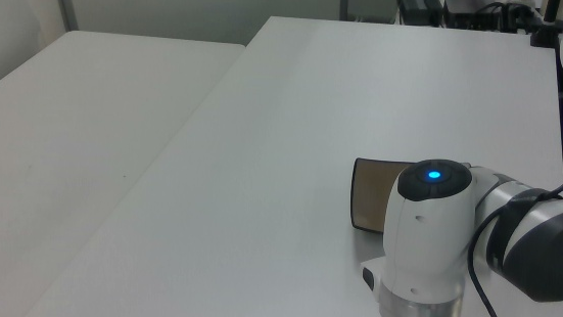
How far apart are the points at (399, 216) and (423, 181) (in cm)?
4.2
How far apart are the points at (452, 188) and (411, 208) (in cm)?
4.2
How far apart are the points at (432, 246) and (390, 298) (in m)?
0.09
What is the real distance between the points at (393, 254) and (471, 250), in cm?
9.1
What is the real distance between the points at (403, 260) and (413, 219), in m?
0.05
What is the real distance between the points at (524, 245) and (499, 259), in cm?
3.6
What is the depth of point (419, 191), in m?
0.60
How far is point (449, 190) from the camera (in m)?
0.59
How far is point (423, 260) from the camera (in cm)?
61.7
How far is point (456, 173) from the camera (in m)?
0.61
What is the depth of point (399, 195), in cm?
61.8
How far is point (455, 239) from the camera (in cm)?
60.7
